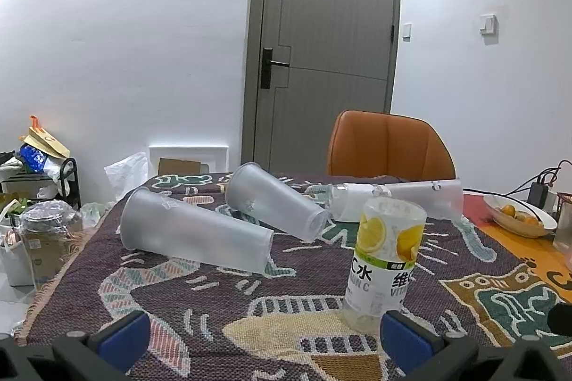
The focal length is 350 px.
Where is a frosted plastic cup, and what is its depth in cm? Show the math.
Position in the image: (166, 226)
Edges: (191, 260), (200, 207)
Apparent size = sqrt((200 - 191)^2 + (260 - 207)^2) = 54 px
Real size ≈ 6.5 cm
Distance from the camera = focal length * real size / apparent size = 350 * 6.5 / 54 = 42.1 cm
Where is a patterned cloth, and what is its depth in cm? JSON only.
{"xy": [232, 337], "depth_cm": 31.3}
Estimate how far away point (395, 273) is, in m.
0.30
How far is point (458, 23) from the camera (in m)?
1.19
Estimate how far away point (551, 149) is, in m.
0.82
